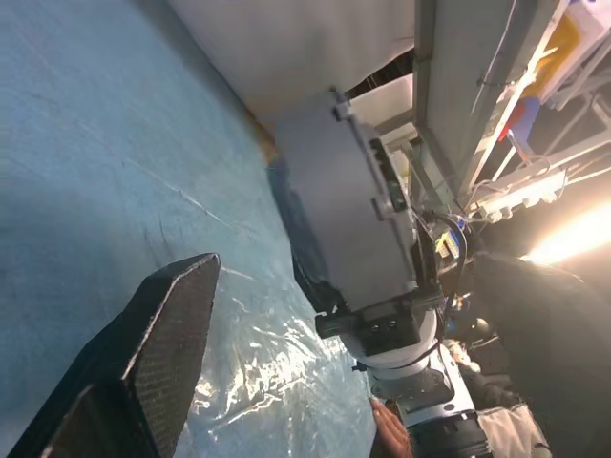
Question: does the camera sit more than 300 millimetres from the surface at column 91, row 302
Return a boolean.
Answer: False

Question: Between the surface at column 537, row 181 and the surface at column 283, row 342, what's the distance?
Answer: About 1020 millimetres

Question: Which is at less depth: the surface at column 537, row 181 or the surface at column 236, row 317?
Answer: The surface at column 236, row 317

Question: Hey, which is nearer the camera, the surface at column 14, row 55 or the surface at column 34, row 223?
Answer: The surface at column 34, row 223

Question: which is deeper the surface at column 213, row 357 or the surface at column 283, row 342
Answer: The surface at column 283, row 342

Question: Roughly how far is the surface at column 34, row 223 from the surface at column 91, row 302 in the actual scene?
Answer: About 41 millimetres

